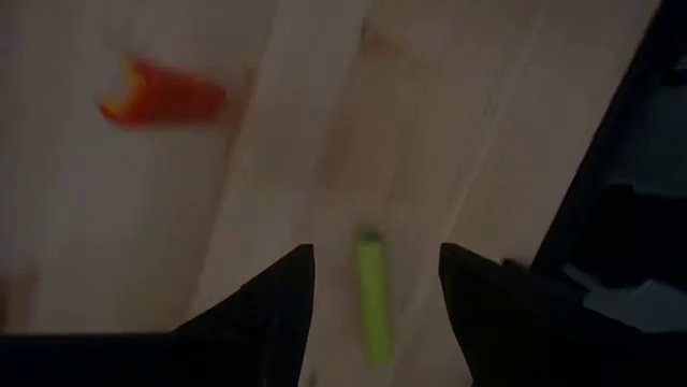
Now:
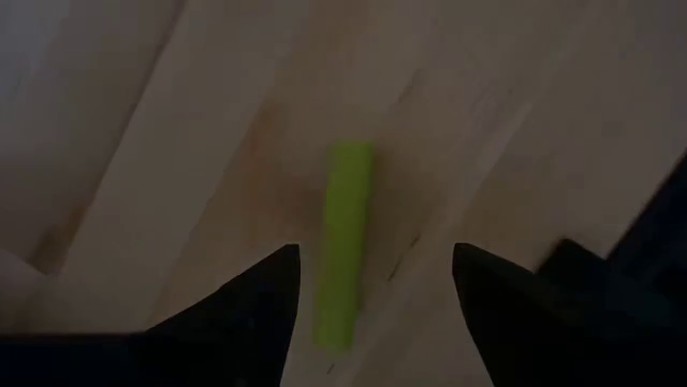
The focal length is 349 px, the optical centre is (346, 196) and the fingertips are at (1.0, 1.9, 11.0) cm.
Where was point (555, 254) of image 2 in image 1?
[502, 269]
